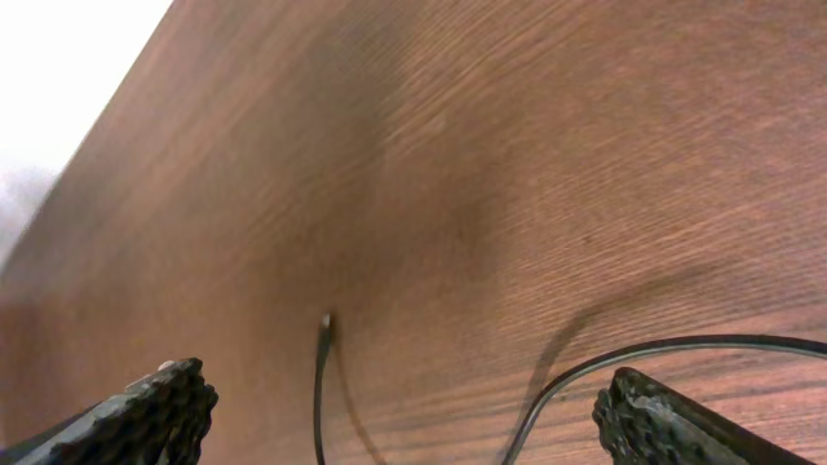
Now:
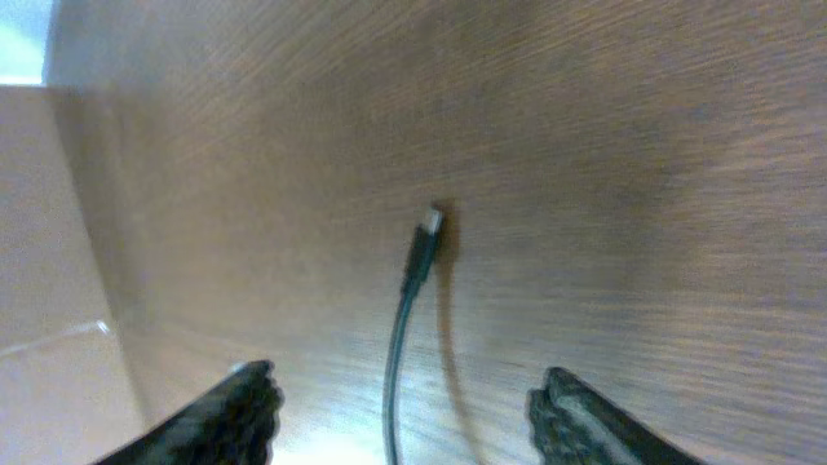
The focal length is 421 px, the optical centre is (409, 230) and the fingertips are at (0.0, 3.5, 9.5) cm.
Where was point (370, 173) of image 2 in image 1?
[283, 307]
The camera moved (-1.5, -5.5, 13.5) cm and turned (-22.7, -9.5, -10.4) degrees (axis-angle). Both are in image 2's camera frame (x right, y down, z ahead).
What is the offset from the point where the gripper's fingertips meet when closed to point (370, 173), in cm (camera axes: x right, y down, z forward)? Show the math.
Same point in image 1: (283, 307)
Lens distortion: small
Corrected for the turn = (283, 307) rotated by (22.7, 9.5, 10.4) degrees = (359, 121)
Disparity in y = 121 - 173 = -52 px
Pixels from centre = 121 - 230 = -109 px
Depth = (focal length · move down - pixels from centre · move ahead) / disparity = (421 · (-5.5) - (-109) · 13.5) / (-52) = (-2315.5 - (-1471.5)) / (-52) = -844 / (-52) = 16.2 cm
Right of the camera = (x - centre x) · depth / focal length = (370 - 409) · 16.2 / 421 = -1.5 cm
Down from the camera = (y - centre y) · depth / focal length = (173 - 230) · 16.2 / 421 = -2.2 cm
Offset = (right, down, depth) - fingertips = (-1.5, -2.2, 16.2) - (0.0, 3.5, 9.5) = (-1.5, -5.7, 6.7) cm
Would closing now pinch that exact spot? no
